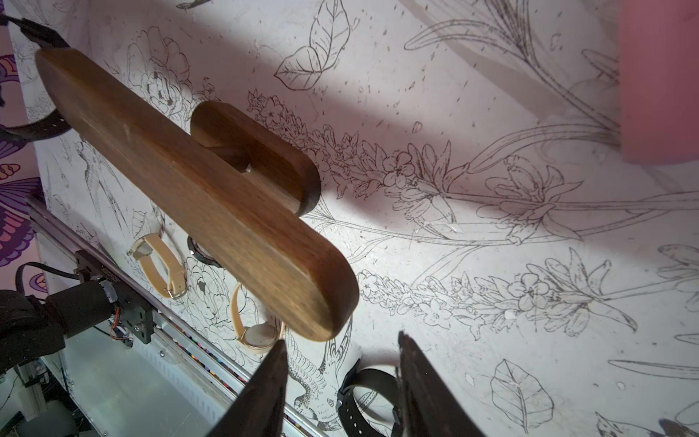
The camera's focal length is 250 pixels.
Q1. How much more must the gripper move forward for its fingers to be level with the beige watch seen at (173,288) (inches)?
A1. 6.3 in.

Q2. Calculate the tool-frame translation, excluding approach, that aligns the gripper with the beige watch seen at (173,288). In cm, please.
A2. Left 20.4 cm / down 11.7 cm.

